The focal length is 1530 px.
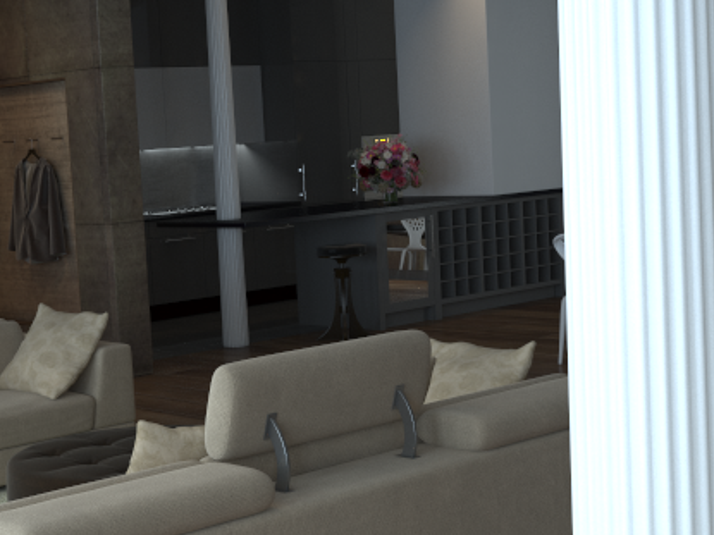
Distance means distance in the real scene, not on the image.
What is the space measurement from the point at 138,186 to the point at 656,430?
8.51 m

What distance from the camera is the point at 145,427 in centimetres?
404

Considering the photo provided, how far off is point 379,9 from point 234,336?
191 inches

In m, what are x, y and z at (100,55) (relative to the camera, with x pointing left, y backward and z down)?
(1.64, -9.70, -1.36)

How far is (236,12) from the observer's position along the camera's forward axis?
46.2ft

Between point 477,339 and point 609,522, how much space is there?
9319 mm

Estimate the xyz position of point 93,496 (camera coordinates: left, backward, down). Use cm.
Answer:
(63, -362, 55)

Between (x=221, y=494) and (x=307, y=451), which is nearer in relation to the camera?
(x=221, y=494)

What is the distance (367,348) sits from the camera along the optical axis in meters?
4.31

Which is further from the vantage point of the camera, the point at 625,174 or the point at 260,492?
the point at 260,492

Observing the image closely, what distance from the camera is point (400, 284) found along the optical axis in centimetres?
1186

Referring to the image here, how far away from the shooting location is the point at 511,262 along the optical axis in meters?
13.0

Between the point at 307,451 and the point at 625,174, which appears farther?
the point at 307,451

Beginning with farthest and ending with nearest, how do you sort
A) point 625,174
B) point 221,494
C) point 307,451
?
point 307,451, point 221,494, point 625,174

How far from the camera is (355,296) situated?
11.9m

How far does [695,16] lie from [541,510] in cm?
315

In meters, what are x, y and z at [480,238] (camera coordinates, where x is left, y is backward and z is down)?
(-0.99, -12.54, -0.24)

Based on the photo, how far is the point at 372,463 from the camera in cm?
436

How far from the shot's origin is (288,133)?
1416cm

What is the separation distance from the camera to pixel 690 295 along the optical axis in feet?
5.38

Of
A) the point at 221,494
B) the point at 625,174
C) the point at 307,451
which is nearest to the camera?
the point at 625,174

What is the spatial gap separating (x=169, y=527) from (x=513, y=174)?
9.41 m

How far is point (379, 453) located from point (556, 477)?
22.0 inches
